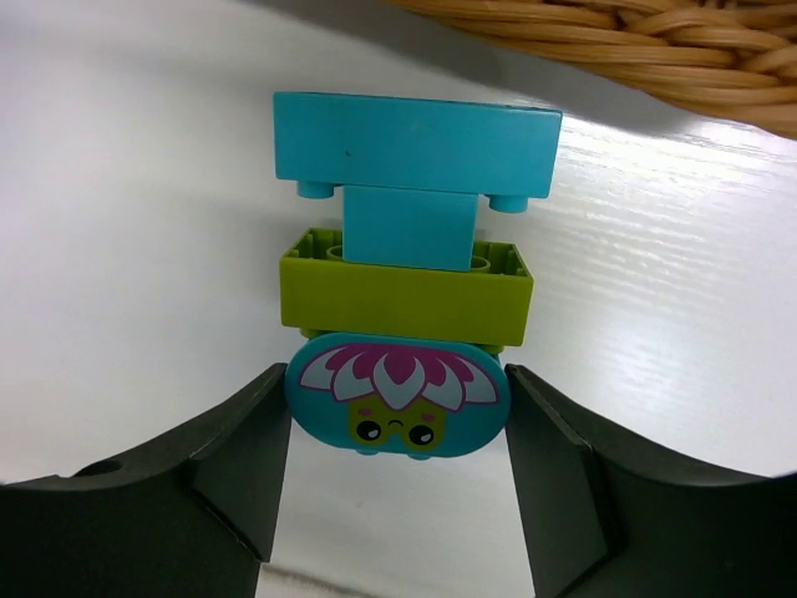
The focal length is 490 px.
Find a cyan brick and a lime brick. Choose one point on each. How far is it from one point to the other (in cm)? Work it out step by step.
Cyan brick: pixel (412, 143), depth: about 11.0 cm
Lime brick: pixel (405, 294), depth: about 12.4 cm
Gap across the image: about 3.4 cm
Depth gap = 12.4 - 11.0 = 1.4 cm
Straight-line distance = sqrt(gap across the image^2 + depth gap^2) = sqrt(3.4^2 + 1.4^2) = 3.7 cm
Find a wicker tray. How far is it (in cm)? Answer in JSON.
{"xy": [648, 36], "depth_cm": 9.2}
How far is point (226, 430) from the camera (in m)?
0.09
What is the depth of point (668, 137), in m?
0.15
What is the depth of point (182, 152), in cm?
17.2
